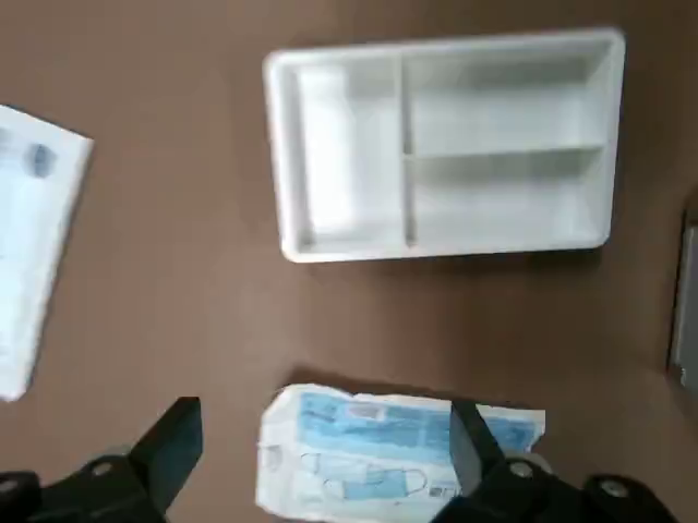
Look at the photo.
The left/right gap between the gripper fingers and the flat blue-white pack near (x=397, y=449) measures 4.5 centimeters to the right.
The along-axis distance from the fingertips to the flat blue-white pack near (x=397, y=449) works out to 19.6 centimeters.
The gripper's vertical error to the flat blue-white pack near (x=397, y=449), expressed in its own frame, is 13.3 centimeters down.
